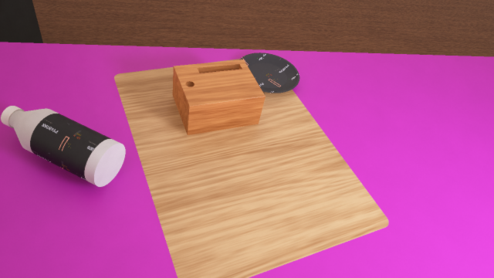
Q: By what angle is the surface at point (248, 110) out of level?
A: 90 deg.
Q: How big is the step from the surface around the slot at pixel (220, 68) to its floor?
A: 0.01 m.
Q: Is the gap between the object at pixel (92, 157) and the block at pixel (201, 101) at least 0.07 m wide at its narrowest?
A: Yes.
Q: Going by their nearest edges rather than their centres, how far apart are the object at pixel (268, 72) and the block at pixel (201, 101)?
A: 0.01 m.
